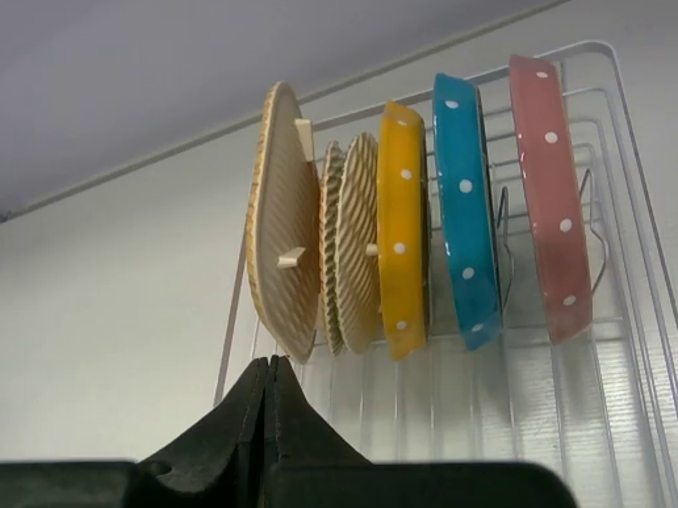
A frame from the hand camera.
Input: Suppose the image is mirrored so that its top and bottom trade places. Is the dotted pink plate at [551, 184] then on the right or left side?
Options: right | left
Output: right
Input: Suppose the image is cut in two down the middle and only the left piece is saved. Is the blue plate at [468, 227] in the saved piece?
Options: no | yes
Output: no
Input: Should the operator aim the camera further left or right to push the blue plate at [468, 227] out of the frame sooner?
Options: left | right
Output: left
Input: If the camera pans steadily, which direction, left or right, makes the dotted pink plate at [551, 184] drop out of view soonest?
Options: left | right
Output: left
